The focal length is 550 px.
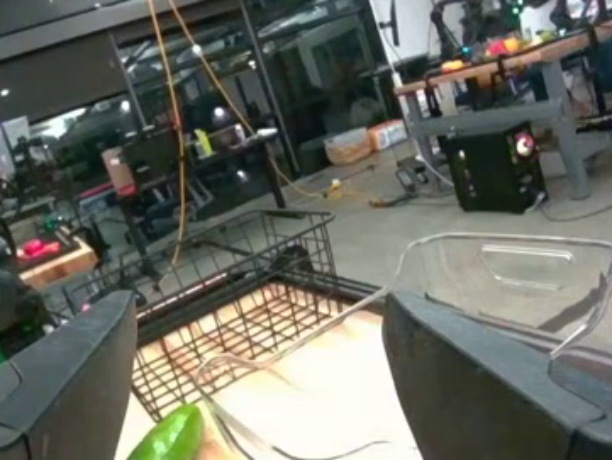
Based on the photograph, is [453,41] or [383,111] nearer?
[453,41]

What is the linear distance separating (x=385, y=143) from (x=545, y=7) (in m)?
2.165

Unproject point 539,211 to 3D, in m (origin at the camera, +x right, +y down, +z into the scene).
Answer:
(1.264, -0.102, 3.243)

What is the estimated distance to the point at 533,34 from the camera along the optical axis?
3.580 metres

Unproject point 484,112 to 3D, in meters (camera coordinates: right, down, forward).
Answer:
(1.049, -0.704, 3.501)

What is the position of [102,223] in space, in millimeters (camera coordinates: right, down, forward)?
(-1678, -55, 4344)

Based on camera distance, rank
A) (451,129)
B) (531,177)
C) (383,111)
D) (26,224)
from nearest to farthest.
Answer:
1. (26,224)
2. (531,177)
3. (451,129)
4. (383,111)

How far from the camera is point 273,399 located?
1.696ft

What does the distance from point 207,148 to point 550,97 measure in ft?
8.539

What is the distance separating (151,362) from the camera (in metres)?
0.677

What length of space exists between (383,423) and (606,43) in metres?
3.354

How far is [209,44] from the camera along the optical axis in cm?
505.8

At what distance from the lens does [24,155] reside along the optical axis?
163.89 inches

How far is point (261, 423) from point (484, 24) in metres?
4.205

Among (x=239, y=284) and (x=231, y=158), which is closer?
(x=239, y=284)

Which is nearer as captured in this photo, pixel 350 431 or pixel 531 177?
pixel 350 431

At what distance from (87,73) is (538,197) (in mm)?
3682

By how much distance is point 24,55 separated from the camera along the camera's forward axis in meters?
4.405

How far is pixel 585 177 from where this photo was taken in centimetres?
320.2

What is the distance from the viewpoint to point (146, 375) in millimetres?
646

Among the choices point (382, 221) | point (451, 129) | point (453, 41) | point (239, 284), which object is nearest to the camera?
point (239, 284)

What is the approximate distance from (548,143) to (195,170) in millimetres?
2722

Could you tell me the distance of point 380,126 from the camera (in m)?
5.754
